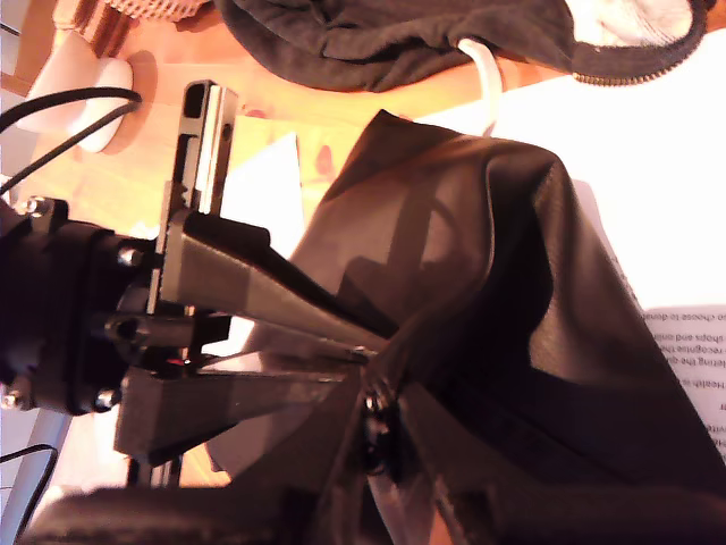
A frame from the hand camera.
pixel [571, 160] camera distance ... 26 cm.
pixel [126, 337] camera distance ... 17 cm.
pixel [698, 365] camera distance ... 20 cm.
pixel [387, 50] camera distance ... 33 cm.
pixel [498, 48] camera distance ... 30 cm.
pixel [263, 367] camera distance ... 17 cm.
